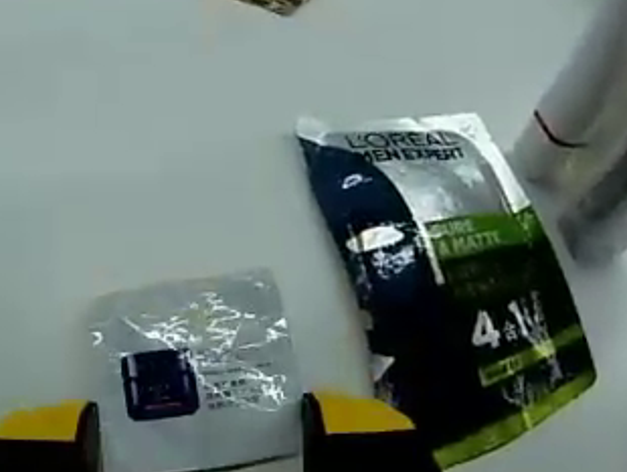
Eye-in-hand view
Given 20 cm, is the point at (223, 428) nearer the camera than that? yep
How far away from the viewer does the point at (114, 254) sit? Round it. 14 cm
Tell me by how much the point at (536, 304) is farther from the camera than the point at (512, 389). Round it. 2 cm
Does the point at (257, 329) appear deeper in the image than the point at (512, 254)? nope
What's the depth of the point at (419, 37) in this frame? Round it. 28 cm
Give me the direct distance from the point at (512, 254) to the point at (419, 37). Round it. 18 cm
